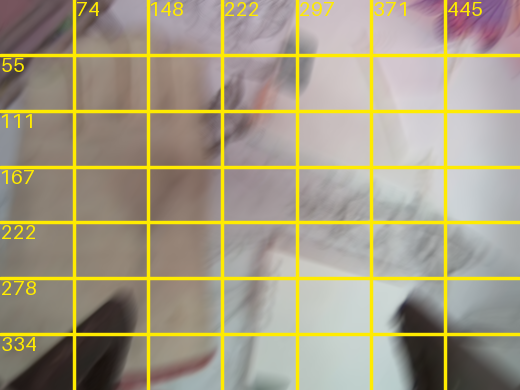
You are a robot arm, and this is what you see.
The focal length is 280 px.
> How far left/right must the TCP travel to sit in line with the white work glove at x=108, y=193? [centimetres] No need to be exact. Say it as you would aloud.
left: eleven centimetres
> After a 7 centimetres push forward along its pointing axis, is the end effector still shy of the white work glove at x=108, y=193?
yes
